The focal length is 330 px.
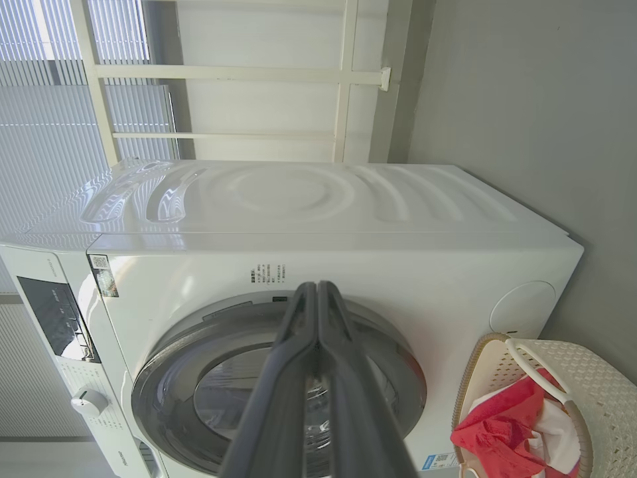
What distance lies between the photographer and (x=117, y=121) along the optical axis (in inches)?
37.81

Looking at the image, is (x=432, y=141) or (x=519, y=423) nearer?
(x=519, y=423)

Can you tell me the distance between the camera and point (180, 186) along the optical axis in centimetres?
56.6

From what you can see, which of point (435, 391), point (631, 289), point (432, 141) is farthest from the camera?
point (432, 141)

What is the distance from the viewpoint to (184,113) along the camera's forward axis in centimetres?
97.2

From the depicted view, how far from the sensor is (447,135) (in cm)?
79.2

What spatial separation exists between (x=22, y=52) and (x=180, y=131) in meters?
0.520

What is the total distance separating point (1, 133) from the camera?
98.8 centimetres

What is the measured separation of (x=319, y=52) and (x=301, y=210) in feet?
2.219

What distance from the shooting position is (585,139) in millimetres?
447

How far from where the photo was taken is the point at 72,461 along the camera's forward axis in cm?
163.3

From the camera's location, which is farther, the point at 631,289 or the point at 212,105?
the point at 212,105

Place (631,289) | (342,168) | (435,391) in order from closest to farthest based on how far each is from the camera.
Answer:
(631,289) → (435,391) → (342,168)

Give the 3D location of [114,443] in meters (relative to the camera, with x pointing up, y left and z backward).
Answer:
(-0.388, 0.387, -0.592)

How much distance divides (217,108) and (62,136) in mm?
539

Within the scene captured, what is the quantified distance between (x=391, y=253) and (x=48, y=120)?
119.6 centimetres

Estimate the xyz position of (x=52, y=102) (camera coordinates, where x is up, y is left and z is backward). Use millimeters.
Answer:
(433, 842, -971)

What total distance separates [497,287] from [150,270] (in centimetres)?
45.9

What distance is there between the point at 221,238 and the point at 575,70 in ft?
1.797

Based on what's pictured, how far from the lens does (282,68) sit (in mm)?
907

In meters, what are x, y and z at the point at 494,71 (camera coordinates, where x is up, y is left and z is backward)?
(0.323, -0.339, -0.626)

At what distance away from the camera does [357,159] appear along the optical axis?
3.633 feet

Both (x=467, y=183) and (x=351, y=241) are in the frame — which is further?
(x=467, y=183)
